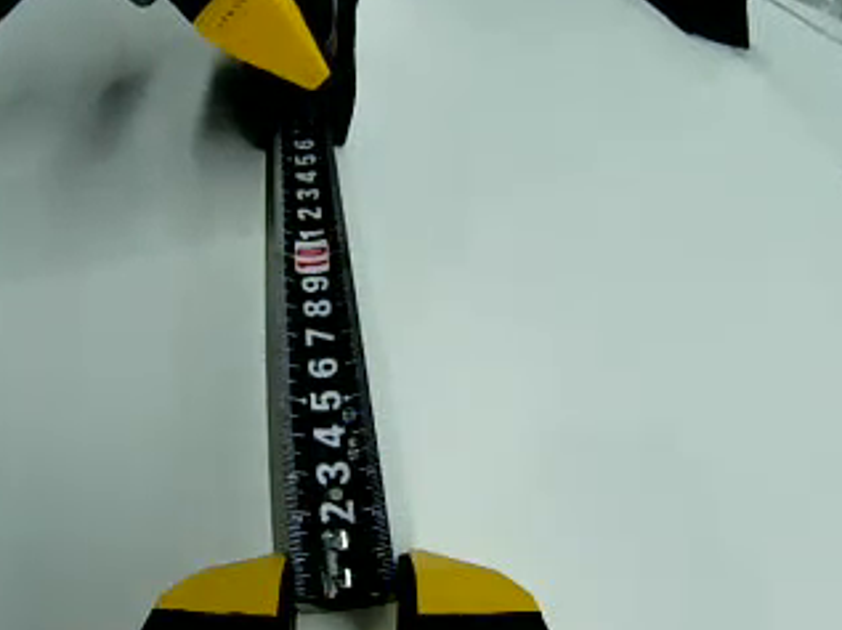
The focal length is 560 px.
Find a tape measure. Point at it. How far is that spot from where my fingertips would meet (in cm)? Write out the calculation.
Where the fingertips would meet: pixel (364, 535), depth: about 12.5 cm
Tape measure: pixel (328, 479), depth: about 12.0 cm
Ahead = object depth - fingertip depth = 12.0 - 12.5 = -0.5 cm
Right of the fingertips: about -0.8 cm
Down from the fingertips: about -1.7 cm
Straight-line distance = sqrt(ahead^2 + right^2 + down^2) = sqrt((-0.5)^2 + (-0.8)^2 + (-1.7)^2) = 1.9 cm
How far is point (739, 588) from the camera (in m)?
0.119
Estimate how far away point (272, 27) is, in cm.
18.2
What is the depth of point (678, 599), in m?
0.120
